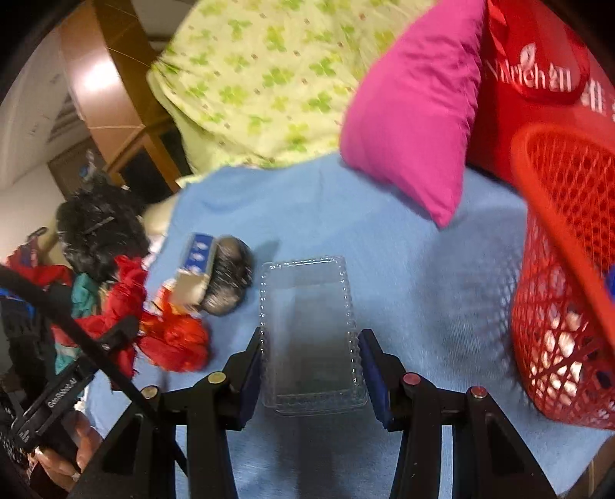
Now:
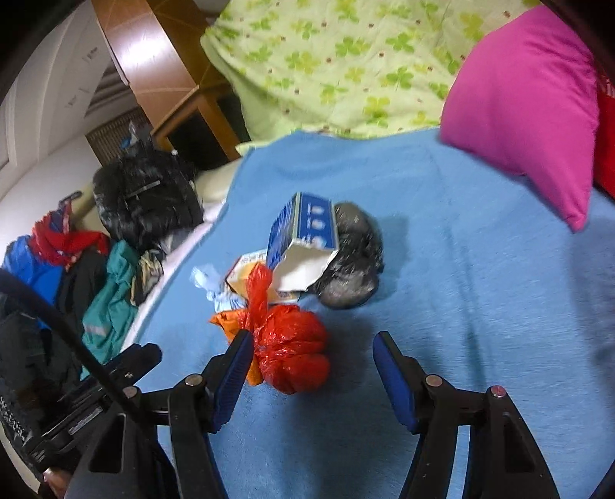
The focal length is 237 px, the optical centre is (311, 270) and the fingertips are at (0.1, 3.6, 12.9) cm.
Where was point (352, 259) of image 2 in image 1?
[223, 279]
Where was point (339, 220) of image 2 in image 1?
[218, 251]
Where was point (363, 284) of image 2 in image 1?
[228, 296]
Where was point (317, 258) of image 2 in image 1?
[198, 281]
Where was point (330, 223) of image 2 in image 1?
[208, 255]
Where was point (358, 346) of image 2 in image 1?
[228, 341]
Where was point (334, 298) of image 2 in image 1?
[211, 308]
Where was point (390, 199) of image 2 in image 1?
[274, 225]
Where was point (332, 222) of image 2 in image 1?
[210, 254]
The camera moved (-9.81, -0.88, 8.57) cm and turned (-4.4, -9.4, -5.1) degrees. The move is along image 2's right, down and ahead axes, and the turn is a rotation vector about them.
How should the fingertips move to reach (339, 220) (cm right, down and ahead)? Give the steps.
In image 1: (218, 251)
Lens distortion: too large to triangulate
Estimated depth ≈ 22.8 cm
Right of the camera ≈ 2.7 cm
Down from the camera ≈ -5.0 cm
Offset = (right, down, depth) − fingertips = (2.7, -5.0, 22.8) − (0.1, 3.6, 12.9) = (2.6, -8.6, 9.9) cm
Is that point where the fingertips would close? no
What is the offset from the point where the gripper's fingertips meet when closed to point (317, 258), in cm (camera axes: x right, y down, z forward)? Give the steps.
In image 1: (198, 281)
Lens distortion: too large to triangulate
Estimated depth ≈ 19.5 cm
Right of the camera = (x − centre x) × depth ÷ focal length = (317 − 311) × 19.5 ÷ 237 = 0.5 cm
Down from the camera = (y − centre y) × depth ÷ focal length = (258 − 270) × 19.5 ÷ 237 = -1.0 cm
Offset = (right, down, depth) − fingertips = (0.5, -1.0, 19.5) − (0.1, 3.6, 12.9) = (0.4, -4.6, 6.6) cm
Is that point where the fingertips would close? no
